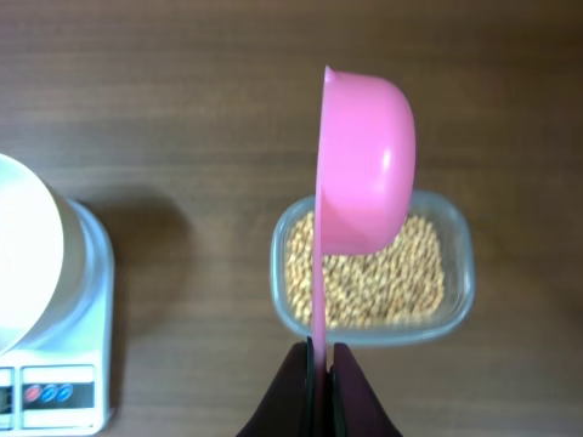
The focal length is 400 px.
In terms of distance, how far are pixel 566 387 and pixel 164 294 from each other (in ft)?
1.275

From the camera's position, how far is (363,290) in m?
0.327

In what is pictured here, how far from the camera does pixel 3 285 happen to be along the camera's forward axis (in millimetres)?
364

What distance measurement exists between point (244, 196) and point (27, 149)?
238 mm

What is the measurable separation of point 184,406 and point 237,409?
0.050 m

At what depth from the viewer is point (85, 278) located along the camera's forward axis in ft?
1.162

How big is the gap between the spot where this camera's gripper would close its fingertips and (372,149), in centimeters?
6.0

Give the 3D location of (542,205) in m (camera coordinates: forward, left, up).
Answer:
(0.376, -0.253, 0.013)

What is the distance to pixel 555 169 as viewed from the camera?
0.382m

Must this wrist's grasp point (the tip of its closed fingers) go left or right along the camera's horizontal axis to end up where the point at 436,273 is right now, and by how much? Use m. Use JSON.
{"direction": "right", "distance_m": 0.122}

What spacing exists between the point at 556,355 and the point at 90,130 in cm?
51.8

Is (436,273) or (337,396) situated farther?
(436,273)

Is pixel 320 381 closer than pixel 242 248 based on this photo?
Yes

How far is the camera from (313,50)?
43.0 cm

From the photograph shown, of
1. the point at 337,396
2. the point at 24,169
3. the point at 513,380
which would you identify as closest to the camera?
the point at 337,396

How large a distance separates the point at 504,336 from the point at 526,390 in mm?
51

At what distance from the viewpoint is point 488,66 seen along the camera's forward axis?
41.0cm

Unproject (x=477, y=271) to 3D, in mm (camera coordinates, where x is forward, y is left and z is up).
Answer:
(369, -182, -52)

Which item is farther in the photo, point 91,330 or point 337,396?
point 91,330

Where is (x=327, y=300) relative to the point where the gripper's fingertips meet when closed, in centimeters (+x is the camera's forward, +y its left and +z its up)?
(22.2, -2.2, -3.2)

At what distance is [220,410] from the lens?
1.202 feet

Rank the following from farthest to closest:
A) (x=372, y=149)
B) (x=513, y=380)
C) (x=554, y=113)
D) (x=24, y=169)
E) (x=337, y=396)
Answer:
(x=554, y=113)
(x=513, y=380)
(x=24, y=169)
(x=372, y=149)
(x=337, y=396)

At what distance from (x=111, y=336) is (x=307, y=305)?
204mm

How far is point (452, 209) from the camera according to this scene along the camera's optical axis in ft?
1.014

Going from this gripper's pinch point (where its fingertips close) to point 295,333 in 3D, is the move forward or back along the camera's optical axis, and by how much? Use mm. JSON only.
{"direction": "forward", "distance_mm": 279}

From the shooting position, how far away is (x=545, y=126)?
39.1cm

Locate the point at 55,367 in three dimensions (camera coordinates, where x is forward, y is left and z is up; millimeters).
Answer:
(366, 209, -133)
